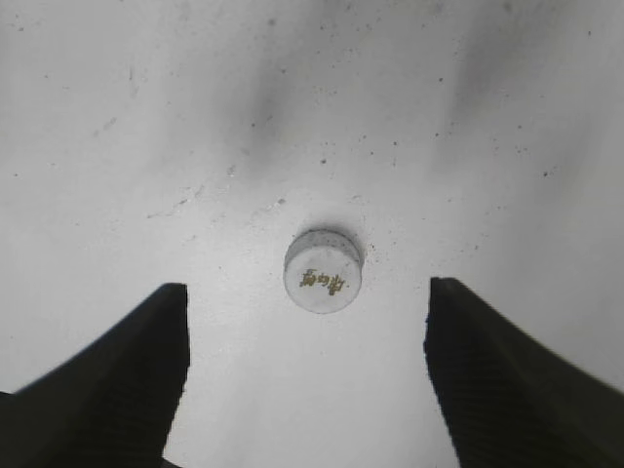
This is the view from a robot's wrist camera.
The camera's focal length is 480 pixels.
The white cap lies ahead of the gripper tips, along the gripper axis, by 4.3cm.
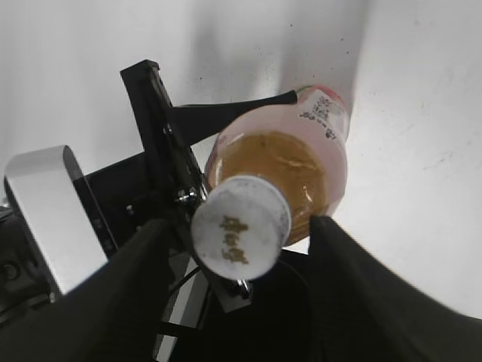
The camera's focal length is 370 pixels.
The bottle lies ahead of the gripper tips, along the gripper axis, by 2.0cm.
